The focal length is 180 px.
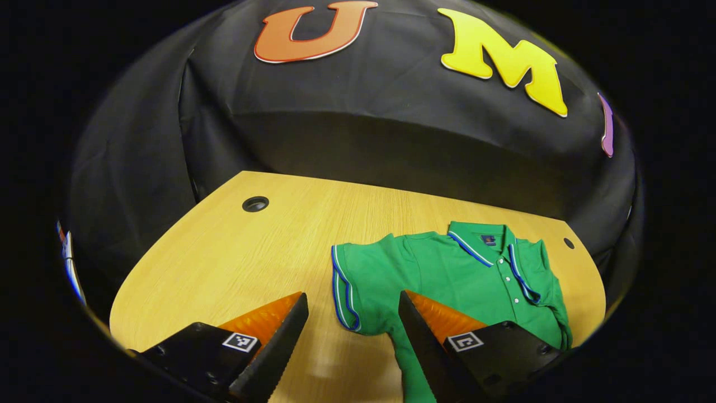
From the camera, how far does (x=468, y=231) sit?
271 millimetres

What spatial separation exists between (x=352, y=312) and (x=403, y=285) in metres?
0.072

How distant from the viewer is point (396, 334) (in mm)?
137

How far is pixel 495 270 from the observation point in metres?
0.204

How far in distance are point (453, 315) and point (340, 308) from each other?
0.123 m

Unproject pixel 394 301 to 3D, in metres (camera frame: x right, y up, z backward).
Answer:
(0.044, -0.129, -0.172)

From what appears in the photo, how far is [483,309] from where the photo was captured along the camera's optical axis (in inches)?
6.01

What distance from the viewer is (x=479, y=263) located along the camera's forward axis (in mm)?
221

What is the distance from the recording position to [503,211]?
1.175ft

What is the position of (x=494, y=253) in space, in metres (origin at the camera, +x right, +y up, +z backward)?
(0.235, -0.098, -0.227)

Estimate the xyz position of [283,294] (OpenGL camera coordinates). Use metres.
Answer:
(-0.087, -0.124, -0.176)

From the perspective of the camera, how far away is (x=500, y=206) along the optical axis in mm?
368

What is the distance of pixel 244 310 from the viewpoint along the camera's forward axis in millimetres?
144

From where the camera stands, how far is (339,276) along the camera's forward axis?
0.199m

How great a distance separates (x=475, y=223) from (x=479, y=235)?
0.109 ft
